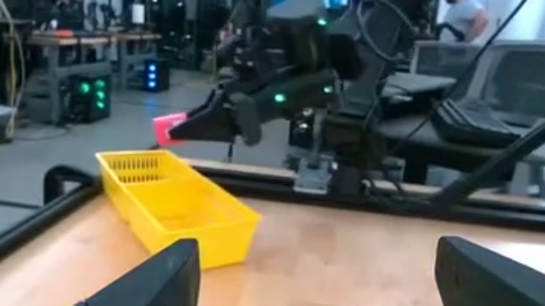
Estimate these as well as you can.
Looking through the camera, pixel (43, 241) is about 55.7 cm away.
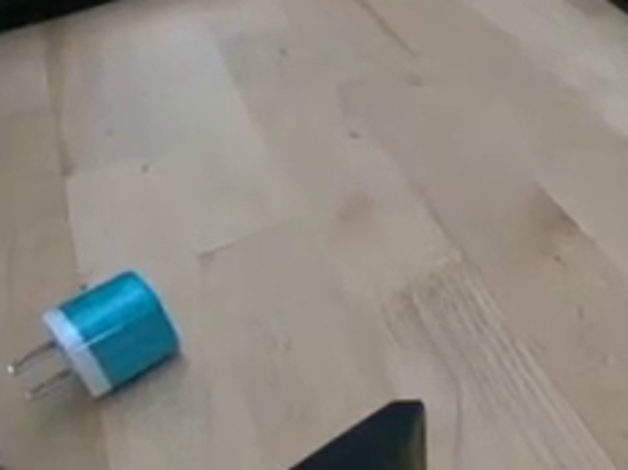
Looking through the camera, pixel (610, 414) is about 26.1 cm away.
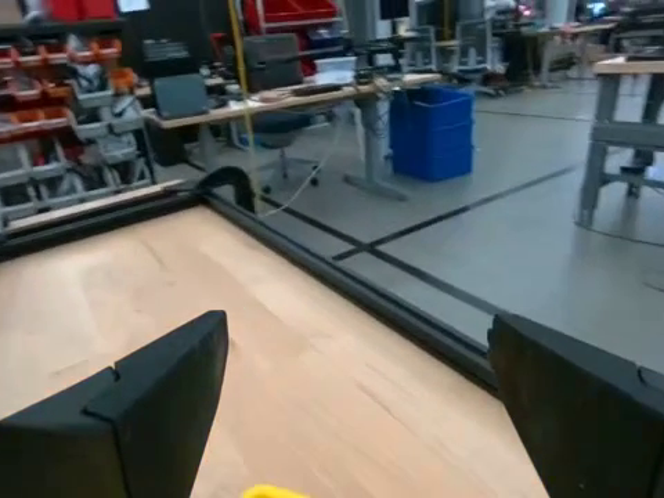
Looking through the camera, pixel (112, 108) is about 205.5 cm away.
